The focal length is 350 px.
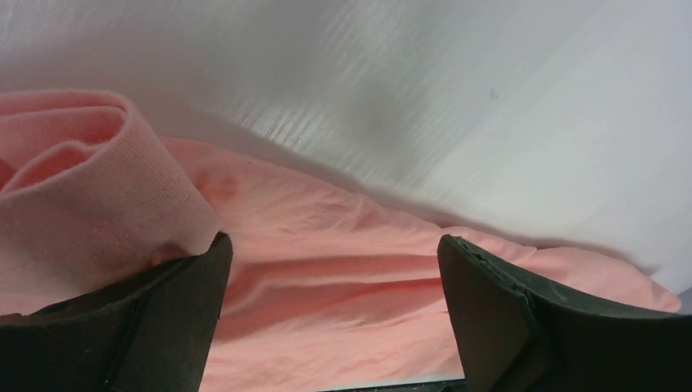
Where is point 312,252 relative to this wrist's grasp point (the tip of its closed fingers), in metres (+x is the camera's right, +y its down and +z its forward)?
(-0.013, 0.009, 0.023)

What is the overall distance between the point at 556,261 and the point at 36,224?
1.005 feet

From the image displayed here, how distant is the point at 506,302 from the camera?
0.089 metres

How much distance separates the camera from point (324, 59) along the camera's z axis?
0.110 meters

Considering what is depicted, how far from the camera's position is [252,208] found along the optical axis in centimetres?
13.6

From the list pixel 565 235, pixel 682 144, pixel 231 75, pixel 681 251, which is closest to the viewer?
pixel 231 75

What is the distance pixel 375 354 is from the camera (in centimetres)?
30.9

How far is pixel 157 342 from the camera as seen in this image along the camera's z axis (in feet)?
0.285

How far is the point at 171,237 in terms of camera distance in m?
0.107

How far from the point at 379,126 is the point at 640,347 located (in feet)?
0.336

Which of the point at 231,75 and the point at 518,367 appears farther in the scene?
the point at 231,75

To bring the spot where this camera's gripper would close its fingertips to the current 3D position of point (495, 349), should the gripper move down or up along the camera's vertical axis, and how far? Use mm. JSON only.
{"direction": "down", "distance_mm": 23}

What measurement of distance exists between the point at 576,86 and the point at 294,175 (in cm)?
13.1

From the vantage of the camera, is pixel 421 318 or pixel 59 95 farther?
pixel 421 318

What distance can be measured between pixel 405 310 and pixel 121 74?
0.205m

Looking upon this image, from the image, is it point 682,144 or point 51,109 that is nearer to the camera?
point 51,109

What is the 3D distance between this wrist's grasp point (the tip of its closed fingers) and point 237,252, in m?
0.045

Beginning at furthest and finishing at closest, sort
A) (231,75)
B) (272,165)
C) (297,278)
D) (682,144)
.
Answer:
(682,144) > (297,278) > (272,165) > (231,75)

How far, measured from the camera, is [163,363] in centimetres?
9.0

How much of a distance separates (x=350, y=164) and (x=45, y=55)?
0.098 m

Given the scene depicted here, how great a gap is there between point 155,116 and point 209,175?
0.98 inches

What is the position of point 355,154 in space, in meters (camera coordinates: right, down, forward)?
(0.004, -0.017, 0.142)

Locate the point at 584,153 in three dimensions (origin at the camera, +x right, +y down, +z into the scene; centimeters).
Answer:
(13.5, -2.4, 19.7)

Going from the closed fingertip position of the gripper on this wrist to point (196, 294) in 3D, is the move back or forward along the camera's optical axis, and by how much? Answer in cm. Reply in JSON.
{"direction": "back", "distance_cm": 3.9}

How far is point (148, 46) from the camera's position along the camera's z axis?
0.092 m

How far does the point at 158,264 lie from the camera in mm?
106

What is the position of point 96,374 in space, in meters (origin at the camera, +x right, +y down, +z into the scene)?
(-0.047, 0.033, 0.065)
